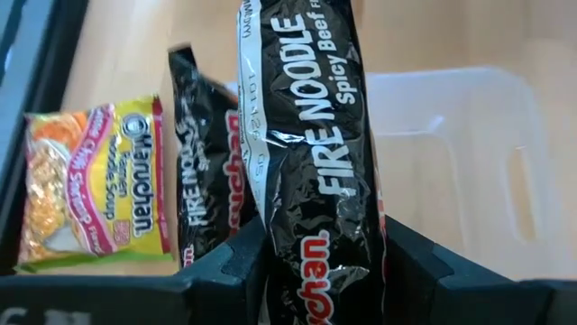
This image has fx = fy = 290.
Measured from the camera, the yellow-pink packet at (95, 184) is 8.8 in away.
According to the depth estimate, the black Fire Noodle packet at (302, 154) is 2.9 in from the camera.
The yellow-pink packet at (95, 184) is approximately 4.0 in in width.
